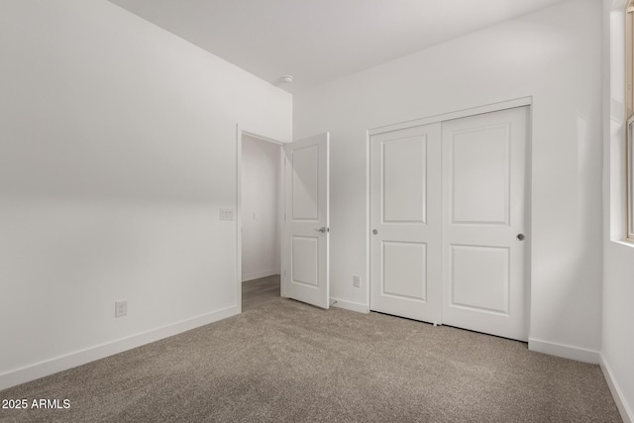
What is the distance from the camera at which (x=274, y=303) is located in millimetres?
3646

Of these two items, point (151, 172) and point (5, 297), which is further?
point (151, 172)

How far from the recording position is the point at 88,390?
1.83m

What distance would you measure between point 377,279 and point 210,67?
2.83m

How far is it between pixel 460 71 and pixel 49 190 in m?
3.40

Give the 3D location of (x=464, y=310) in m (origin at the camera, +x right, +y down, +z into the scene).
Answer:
(1.36, 0.91, 2.78)

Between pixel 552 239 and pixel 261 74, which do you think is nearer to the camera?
pixel 552 239

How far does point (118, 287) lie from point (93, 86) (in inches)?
60.5

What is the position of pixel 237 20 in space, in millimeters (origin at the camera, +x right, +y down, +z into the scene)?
(-663, -1590, 2506)

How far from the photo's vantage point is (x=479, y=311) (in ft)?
8.84

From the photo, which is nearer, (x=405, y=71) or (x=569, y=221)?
(x=569, y=221)

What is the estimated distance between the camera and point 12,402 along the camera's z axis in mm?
1716

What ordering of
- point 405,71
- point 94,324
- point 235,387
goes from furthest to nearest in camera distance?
point 405,71, point 94,324, point 235,387

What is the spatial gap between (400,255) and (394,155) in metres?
1.06

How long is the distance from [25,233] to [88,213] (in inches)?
14.3

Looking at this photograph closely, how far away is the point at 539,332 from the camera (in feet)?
7.67

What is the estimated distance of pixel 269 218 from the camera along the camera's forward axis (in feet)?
18.4

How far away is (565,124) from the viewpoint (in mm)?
2262

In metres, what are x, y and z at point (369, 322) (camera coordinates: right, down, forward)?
(0.53, 1.11, 3.00)

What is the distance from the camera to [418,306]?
302cm

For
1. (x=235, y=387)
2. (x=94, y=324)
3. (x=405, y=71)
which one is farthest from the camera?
(x=405, y=71)

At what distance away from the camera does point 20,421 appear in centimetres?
156

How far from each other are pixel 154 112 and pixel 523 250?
10.9 feet
